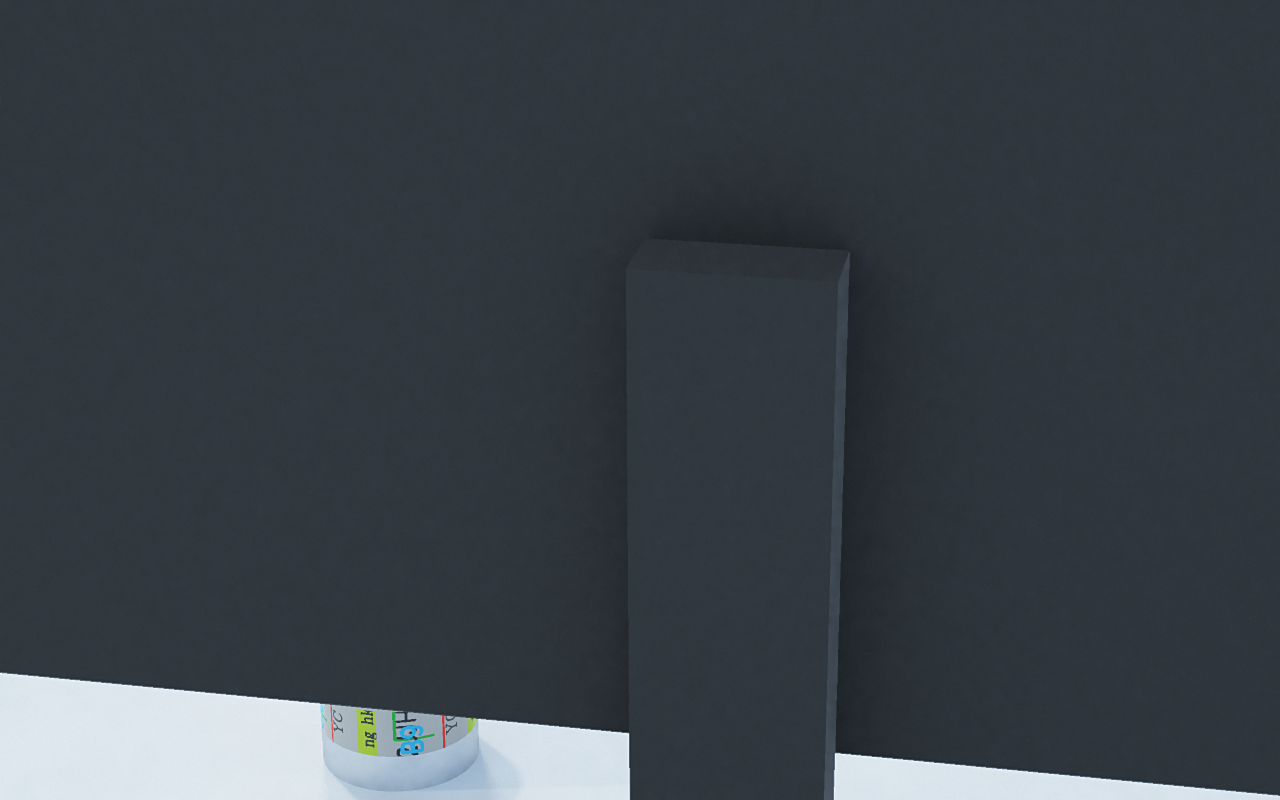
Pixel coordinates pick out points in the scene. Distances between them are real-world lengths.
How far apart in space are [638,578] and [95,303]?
174 mm

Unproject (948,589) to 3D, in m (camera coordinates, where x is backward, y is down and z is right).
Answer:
(-0.697, 0.052, 0.085)

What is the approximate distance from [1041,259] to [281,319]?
211 millimetres

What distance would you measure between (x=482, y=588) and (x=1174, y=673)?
19.6 cm

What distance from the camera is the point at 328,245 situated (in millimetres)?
694

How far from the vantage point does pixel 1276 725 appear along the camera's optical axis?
27.29 inches

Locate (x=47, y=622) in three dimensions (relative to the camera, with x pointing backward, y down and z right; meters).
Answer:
(-0.759, 0.067, -0.178)

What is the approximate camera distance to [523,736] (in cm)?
98.6

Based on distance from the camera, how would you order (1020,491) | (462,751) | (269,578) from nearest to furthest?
1. (1020,491)
2. (269,578)
3. (462,751)

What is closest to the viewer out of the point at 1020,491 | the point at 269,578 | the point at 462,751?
the point at 1020,491

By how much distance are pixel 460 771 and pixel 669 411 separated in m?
0.33

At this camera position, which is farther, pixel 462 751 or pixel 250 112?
pixel 462 751

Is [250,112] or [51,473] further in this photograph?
[51,473]

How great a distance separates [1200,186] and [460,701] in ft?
0.86

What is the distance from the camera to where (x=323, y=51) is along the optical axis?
67.3 cm

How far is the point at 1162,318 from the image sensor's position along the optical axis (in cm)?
65.6

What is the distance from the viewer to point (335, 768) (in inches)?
37.68

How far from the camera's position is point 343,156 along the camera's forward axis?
684 mm

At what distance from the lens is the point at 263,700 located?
1013 millimetres

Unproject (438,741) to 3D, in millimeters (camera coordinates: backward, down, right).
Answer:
(-946, 128, -75)

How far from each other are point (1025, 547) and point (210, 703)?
43.4 cm

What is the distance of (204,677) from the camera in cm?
75.6

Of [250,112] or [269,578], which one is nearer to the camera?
[250,112]
